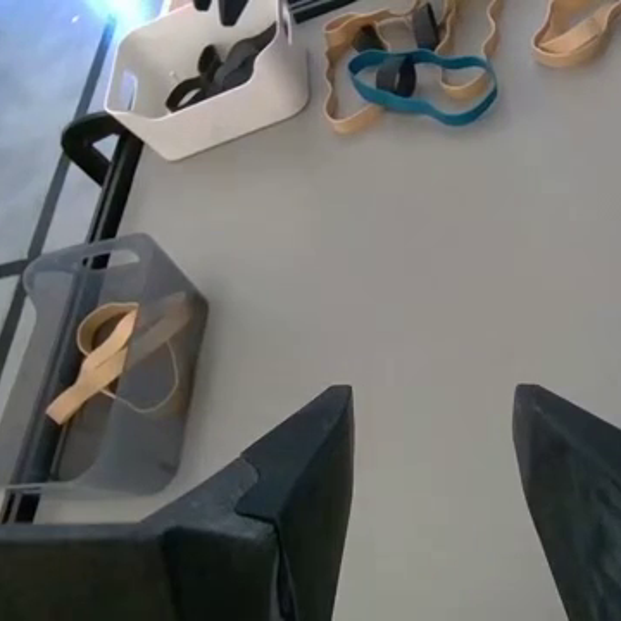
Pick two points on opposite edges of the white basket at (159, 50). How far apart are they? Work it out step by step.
Physical size ≈ 19.9 cm
Edges: (107, 111), (292, 40)
Size in pixels = √((292 - 107)² + (111 - 40)²) = 198 px
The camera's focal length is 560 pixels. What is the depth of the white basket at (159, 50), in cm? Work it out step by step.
Depth = focal length · physical size / size in pixels = 560 · 19.9 / 198 = 56.3 cm
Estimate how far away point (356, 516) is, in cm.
36.3
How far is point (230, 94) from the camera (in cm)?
52.9
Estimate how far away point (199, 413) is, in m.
0.442
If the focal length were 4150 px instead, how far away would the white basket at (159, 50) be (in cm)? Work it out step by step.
Depth = focal length · physical size / size in pixels = 4150 · 19.9 / 198 = 417.1 cm
